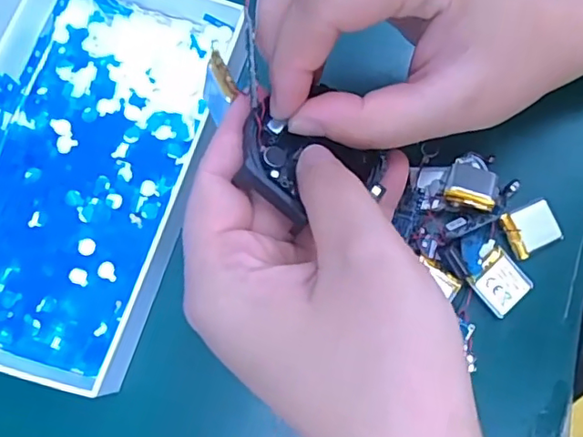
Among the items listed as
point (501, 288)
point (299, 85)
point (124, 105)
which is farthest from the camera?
point (124, 105)

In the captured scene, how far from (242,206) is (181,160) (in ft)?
0.289

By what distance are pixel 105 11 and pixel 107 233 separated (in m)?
0.109

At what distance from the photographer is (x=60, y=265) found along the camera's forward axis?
25.8cm

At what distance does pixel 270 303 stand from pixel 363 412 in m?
0.038

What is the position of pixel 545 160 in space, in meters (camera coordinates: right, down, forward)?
(0.118, -0.027, 0.258)

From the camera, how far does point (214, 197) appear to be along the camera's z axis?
0.597 ft

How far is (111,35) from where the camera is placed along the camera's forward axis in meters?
0.277

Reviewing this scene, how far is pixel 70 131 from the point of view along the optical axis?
10.60 inches

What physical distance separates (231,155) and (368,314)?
0.243 feet

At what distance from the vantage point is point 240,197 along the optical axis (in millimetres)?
186

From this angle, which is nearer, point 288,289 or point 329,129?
point 288,289

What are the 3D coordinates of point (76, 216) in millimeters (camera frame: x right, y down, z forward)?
(-95, -1, 262)

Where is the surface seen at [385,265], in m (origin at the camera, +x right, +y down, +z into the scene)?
(0.025, 0.012, 0.151)

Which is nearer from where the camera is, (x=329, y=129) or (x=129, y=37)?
(x=329, y=129)

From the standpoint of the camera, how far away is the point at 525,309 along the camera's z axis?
9.60 inches

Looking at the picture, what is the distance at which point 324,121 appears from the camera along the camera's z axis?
0.189 metres

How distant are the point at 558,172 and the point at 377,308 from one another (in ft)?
0.510

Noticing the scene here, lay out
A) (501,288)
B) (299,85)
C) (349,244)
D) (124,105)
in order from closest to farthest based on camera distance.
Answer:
(349,244) < (299,85) < (501,288) < (124,105)

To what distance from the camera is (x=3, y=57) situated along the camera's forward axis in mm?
264

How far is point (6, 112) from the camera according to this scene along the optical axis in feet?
0.895

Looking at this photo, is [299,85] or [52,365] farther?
[52,365]
